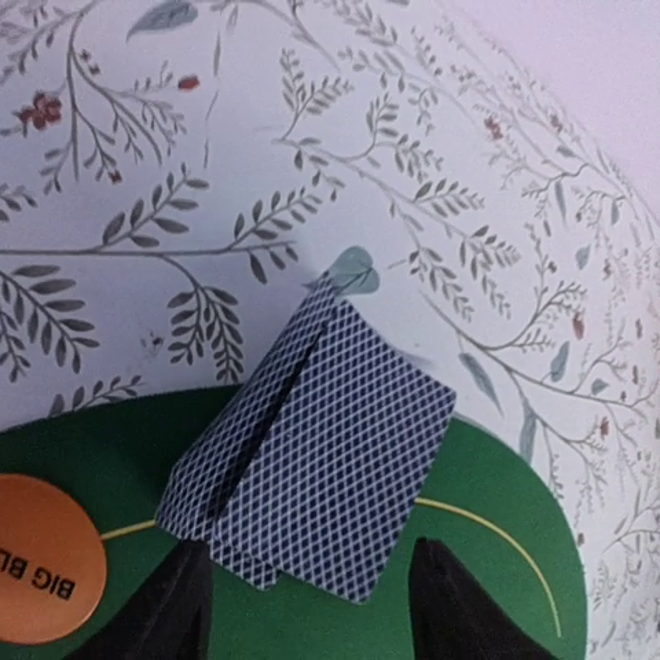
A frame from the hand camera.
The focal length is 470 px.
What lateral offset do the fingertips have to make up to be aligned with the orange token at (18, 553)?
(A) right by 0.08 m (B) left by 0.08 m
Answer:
(B)
